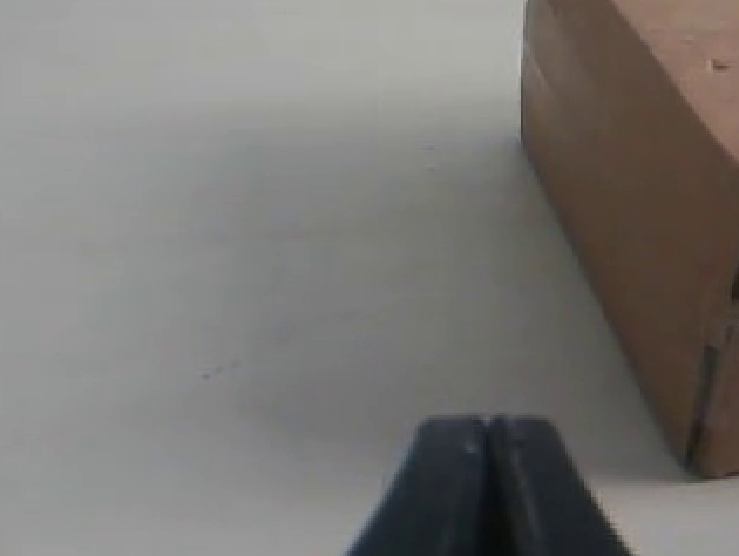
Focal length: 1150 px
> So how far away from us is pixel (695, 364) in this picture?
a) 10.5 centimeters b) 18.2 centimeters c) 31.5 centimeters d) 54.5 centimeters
c) 31.5 centimeters
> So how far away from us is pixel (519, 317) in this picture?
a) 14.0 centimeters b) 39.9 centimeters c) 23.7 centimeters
b) 39.9 centimeters
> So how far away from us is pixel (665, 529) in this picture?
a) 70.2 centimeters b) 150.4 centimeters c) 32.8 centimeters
c) 32.8 centimeters
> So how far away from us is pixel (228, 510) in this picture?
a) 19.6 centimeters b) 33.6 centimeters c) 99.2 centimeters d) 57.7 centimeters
b) 33.6 centimeters
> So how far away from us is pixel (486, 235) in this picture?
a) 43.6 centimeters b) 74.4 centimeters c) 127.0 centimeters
a) 43.6 centimeters
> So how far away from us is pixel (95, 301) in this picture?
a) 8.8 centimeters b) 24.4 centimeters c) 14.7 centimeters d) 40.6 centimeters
d) 40.6 centimeters
